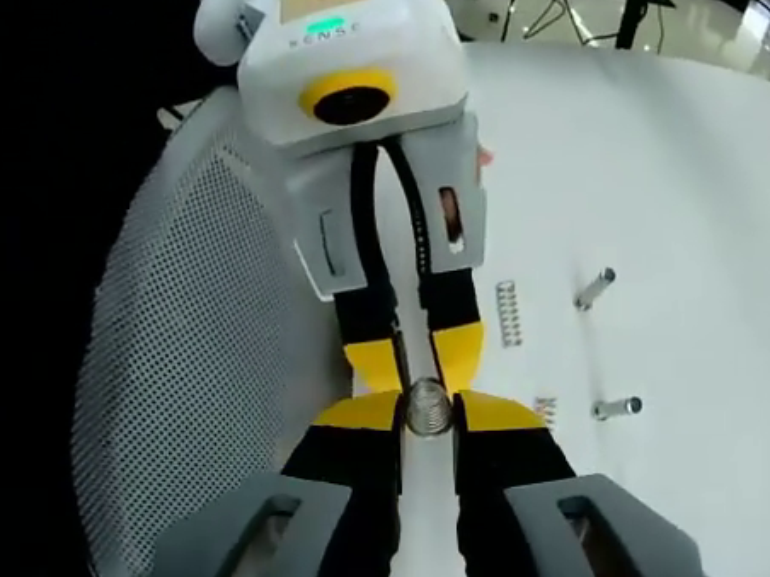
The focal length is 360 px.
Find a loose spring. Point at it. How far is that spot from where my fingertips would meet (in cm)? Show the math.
Where the fingertips would meet: pixel (427, 403), depth ~ 12.5 cm
Loose spring: pixel (508, 314), depth ~ 27.9 cm
Ahead = object depth - fingertip depth = 27.9 - 12.5 = 15.4 cm
Right of the fingertips ~ 7.0 cm
Down from the fingertips ~ -0.1 cm
Distance = sqrt(ahead**2 + right**2 + down**2) = sqrt(15.4**2 + 7.0**2 + (-0.1)**2) = 16.9 cm
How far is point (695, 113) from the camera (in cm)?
39.5
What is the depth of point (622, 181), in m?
0.339
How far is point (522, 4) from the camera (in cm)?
211.4
